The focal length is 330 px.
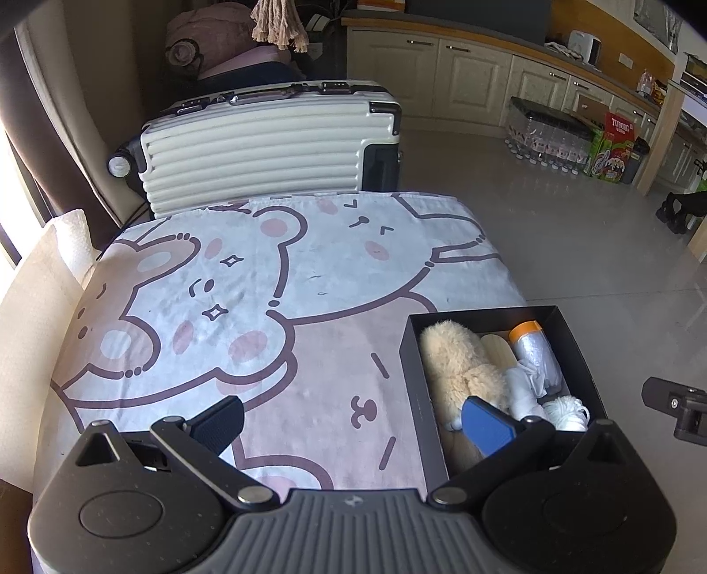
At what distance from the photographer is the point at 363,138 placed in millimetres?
508

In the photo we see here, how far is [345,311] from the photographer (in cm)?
42.1

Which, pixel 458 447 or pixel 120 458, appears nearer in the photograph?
pixel 120 458

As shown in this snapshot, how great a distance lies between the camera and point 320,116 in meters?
0.462

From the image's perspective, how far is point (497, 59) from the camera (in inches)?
38.27

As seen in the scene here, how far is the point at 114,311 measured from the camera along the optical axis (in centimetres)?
42.1

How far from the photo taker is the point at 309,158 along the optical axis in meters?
0.524

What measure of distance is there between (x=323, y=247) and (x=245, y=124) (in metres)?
0.252

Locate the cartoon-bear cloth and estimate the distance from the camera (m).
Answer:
[265,287], 0.445 m

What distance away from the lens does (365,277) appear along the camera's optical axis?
18.07 inches

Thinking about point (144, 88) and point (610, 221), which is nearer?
point (144, 88)

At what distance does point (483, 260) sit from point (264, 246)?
34.6 cm

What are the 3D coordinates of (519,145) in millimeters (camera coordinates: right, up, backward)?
(724, 764, -1141)

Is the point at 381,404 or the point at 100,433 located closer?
the point at 100,433

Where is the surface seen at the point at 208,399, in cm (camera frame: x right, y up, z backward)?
(-16.3, -8.8, -34.3)

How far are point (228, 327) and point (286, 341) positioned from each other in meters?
0.082

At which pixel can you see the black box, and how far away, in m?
(409, 353), 0.338 m

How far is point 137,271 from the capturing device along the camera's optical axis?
47.2 cm

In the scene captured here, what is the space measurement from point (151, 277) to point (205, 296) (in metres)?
0.128
